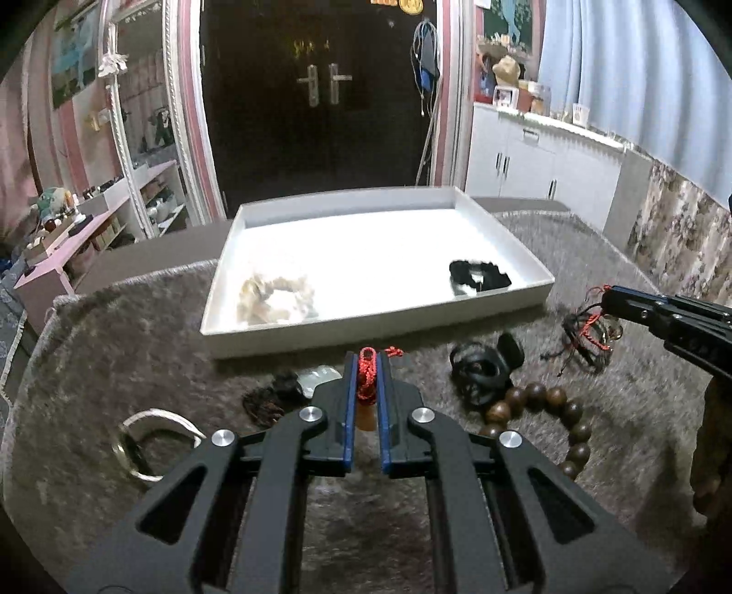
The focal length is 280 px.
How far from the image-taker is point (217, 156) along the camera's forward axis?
1.46m

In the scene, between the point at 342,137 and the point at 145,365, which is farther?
the point at 342,137

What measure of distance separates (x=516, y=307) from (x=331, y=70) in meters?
1.71

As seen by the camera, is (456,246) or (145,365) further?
(456,246)

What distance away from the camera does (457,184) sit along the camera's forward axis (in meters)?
1.64

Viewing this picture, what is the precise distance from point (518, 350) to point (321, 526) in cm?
17.4

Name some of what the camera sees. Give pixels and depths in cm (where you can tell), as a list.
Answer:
- black bracelet (478, 276)
- pale bracelet (277, 299)
- red knotted cord (367, 377)
- grey fuzzy mat (114, 347)
- orange pendant (366, 418): 12.4 cm

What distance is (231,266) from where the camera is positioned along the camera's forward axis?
290 millimetres

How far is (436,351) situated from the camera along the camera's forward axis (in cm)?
22.6

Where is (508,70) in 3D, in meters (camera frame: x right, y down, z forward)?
(0.795, -1.237, 1.058)

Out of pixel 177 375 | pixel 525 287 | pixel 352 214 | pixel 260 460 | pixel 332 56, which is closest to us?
pixel 260 460

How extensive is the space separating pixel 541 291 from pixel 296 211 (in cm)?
33.3

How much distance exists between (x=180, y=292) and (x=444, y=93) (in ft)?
6.09

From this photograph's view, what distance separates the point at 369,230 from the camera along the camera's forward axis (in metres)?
0.37

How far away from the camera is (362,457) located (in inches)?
6.29

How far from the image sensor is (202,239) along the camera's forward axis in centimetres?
37.5

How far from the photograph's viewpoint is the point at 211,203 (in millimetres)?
1480

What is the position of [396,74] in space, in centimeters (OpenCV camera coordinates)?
(18.9, -135.0, 136.7)
